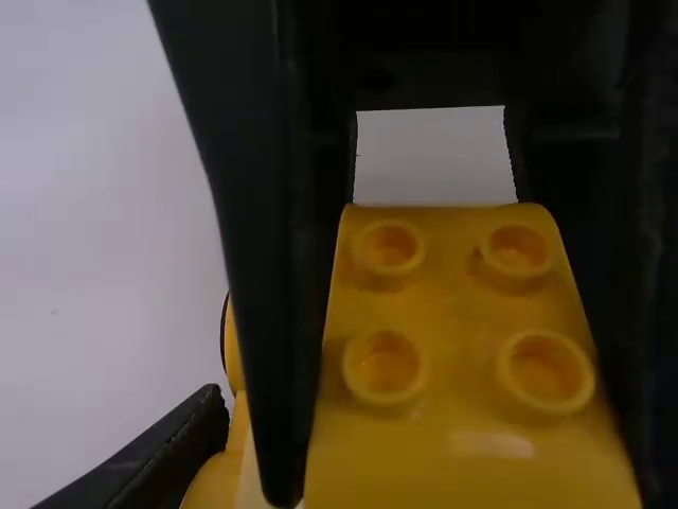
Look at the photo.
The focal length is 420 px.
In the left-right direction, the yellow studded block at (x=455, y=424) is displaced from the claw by 1.2 centimetres right.
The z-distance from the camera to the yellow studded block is 4.7 centimetres.
